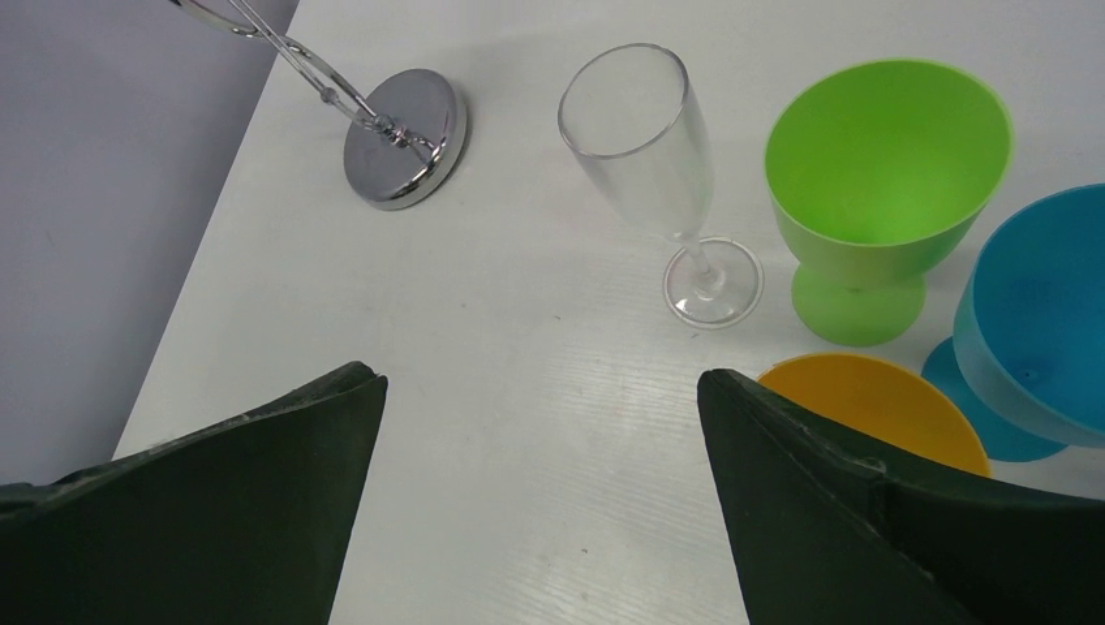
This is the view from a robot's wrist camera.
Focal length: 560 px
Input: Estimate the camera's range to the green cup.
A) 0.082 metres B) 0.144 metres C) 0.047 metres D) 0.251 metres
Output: D
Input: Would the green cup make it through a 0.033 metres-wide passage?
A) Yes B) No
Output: B
